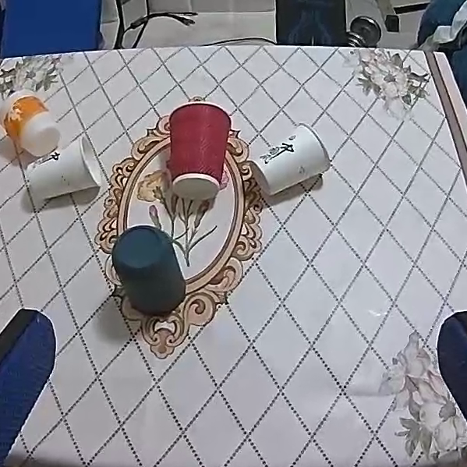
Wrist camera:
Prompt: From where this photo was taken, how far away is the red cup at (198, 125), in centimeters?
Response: 64.0 centimeters

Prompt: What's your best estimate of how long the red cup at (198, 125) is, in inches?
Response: 5.2 inches

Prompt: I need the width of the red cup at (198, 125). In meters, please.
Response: 0.073 meters

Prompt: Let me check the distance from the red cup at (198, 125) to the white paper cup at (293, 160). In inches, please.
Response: 5.3 inches

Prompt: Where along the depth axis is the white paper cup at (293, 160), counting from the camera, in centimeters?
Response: 62.6 centimeters

